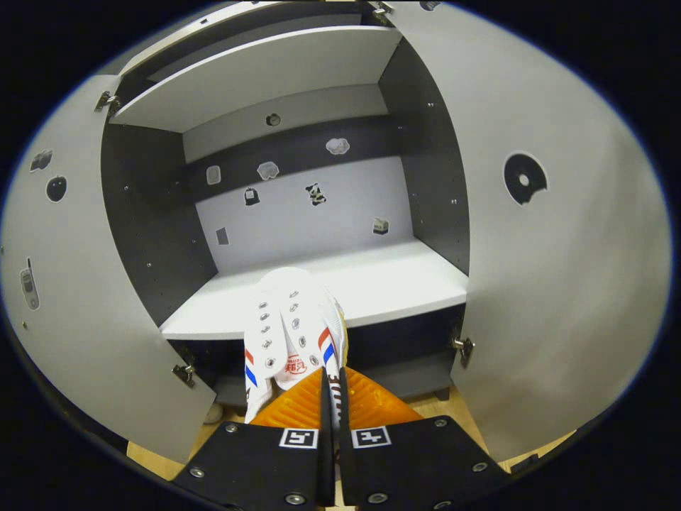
Query: Check the photo: how much farther is the point at x=340, y=196 than the point at x=521, y=309?
Result: Approx. 339 mm
Query: How far does the camera sit from the point at x=381, y=238?
Result: Approx. 528 mm
Query: How far off is the point at x=225, y=226 from whoever took this picture?
Result: Approx. 495 mm
Query: What distance is the point at x=316, y=96 from the camera at?
Result: Approx. 396 mm
Query: Next, the distance between the point at x=415, y=382 and the point at x=240, y=176.
Result: Approx. 599 mm
Query: How far are the point at x=316, y=96 and the point at x=381, y=238 from each other?
Result: Approx. 421 mm
Query: Camera distance of the point at x=415, y=382?
Result: Approx. 323 mm
